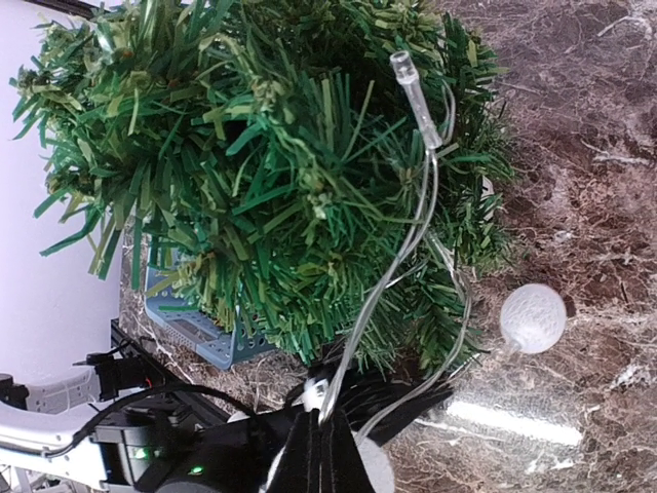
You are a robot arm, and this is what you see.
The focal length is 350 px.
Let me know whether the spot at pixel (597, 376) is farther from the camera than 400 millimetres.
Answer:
No.
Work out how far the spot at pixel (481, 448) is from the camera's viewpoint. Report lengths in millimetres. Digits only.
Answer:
251
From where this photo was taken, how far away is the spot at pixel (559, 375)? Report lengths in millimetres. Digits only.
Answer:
221
